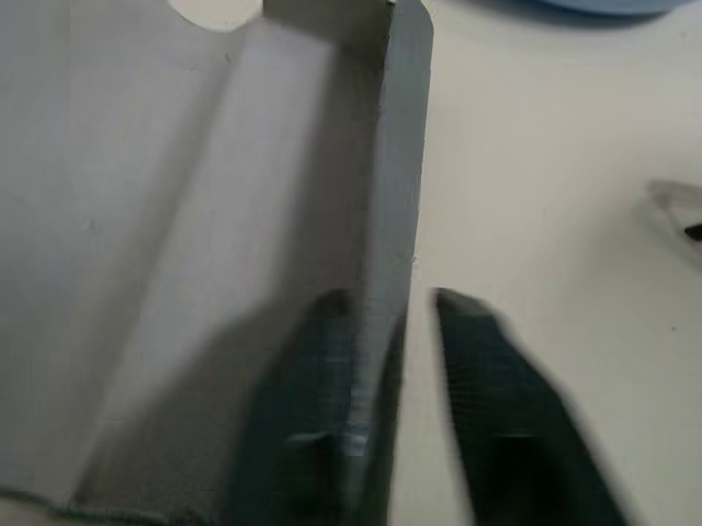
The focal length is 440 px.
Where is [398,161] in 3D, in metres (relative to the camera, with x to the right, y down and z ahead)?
(0.013, -0.028, 0.115)

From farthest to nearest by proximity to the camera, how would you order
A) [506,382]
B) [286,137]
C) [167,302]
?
[286,137]
[167,302]
[506,382]

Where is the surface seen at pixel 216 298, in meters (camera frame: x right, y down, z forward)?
(-0.035, 0.009, 0.113)

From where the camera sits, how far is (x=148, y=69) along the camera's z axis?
0.475ft

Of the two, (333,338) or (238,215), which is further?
(238,215)

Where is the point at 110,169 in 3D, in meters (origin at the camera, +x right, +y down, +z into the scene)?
(-0.069, -0.027, 0.122)

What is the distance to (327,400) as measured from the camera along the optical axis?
66mm

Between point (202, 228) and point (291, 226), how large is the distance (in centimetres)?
2.5

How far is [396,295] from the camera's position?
99 mm

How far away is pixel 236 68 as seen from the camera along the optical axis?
0.516 feet

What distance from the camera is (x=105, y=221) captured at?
0.374 ft

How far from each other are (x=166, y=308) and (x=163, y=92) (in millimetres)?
79

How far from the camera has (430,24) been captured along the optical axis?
0.15 metres

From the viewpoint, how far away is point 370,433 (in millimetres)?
76

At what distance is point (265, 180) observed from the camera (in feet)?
0.45

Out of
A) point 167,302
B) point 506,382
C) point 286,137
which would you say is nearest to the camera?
point 506,382

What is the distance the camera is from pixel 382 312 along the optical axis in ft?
0.30

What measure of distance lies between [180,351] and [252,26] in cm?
13.2

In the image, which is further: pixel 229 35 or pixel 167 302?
pixel 229 35

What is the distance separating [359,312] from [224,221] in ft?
0.19

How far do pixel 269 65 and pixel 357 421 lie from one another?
5.43 inches

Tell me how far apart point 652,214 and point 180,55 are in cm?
18.0
